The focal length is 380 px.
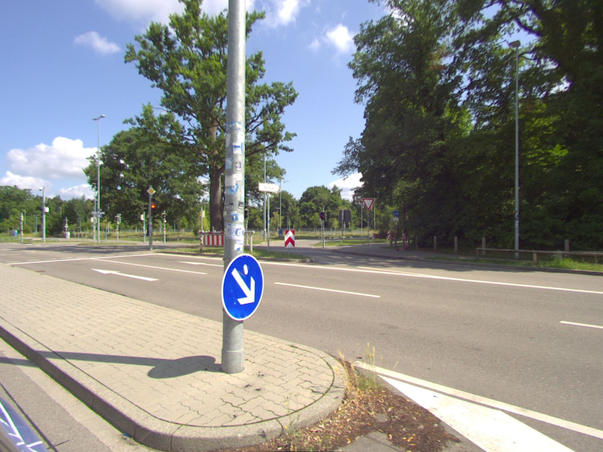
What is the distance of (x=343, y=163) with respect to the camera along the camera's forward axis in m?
26.1

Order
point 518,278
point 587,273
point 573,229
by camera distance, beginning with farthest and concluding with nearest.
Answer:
point 573,229, point 587,273, point 518,278

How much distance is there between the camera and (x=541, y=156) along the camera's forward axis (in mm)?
20044

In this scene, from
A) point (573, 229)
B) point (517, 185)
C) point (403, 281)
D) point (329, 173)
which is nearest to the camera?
point (403, 281)

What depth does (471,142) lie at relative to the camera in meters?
19.8

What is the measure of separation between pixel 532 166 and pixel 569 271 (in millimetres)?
8691

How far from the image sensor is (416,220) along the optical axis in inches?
2301

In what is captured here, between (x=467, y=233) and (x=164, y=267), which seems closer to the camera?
(x=164, y=267)

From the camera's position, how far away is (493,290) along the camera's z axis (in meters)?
8.50

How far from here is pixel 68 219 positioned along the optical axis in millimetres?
71234

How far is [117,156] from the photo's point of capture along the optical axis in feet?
215

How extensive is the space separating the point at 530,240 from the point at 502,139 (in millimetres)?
5535

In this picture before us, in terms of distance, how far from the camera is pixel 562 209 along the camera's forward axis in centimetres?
1832

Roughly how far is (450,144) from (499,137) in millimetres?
2604

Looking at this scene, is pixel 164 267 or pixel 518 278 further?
pixel 164 267

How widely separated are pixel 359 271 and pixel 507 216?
511 inches

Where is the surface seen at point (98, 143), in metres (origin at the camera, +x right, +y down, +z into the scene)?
(-20.01, -7.88, 37.01)

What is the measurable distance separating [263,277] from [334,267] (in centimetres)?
339

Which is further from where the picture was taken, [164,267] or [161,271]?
[164,267]

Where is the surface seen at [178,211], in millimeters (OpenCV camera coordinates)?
(-22444, -2541, 68344)

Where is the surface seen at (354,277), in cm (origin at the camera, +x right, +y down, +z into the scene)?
(156, 146, 1105)

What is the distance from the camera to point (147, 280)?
36.0 feet

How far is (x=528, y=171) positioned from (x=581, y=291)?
42.3ft
